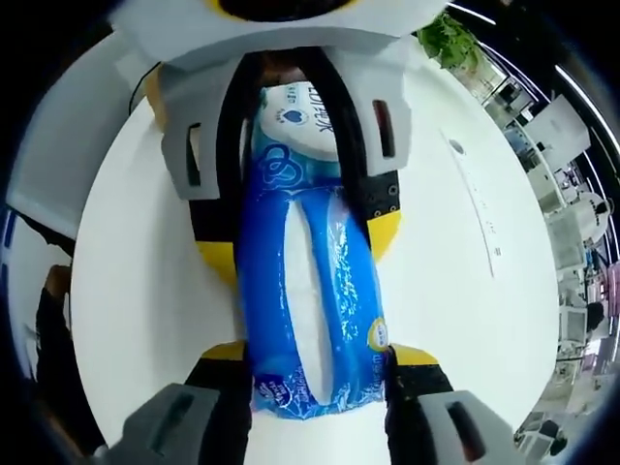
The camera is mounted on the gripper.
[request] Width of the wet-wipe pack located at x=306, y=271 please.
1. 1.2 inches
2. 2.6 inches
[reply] 2.
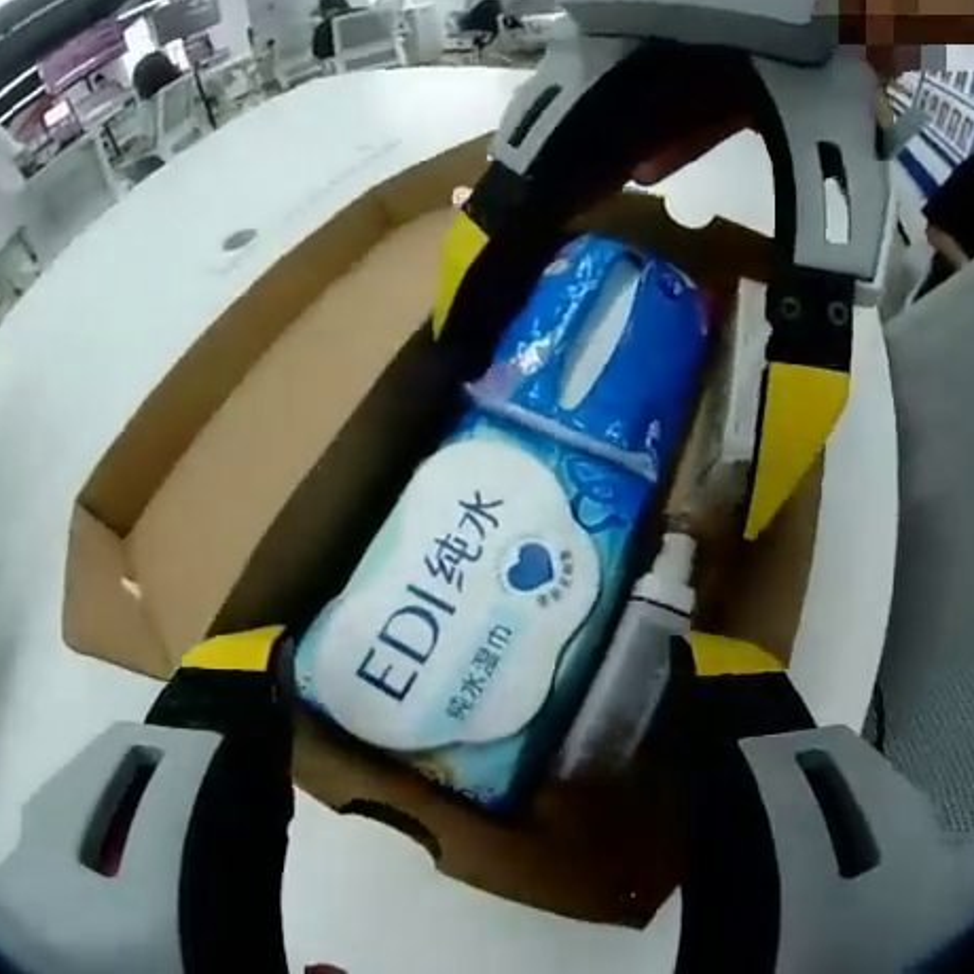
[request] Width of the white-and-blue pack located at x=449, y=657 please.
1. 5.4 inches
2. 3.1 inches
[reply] 2.
